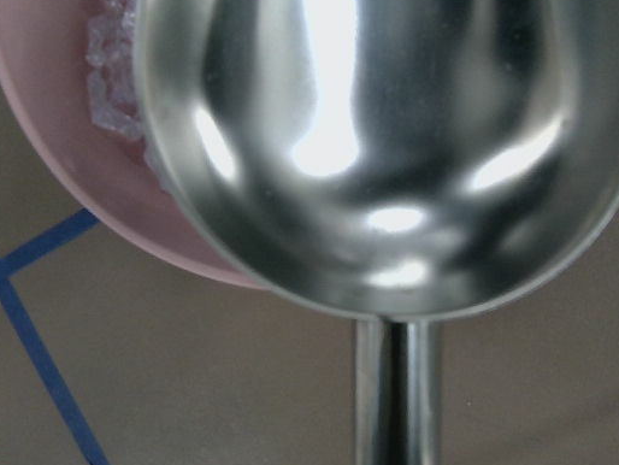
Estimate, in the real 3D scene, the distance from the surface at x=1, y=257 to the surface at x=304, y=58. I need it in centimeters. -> I'd say 22.8 cm.
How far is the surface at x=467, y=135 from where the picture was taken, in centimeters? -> I'd say 11.8 cm.
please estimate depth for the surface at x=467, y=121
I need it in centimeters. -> It's 11.8 cm away.
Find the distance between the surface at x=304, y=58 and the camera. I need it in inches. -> Close to 4.7 in.
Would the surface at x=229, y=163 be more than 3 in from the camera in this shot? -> Yes.
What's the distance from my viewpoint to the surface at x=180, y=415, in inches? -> The surface at x=180, y=415 sits about 10.7 in away.
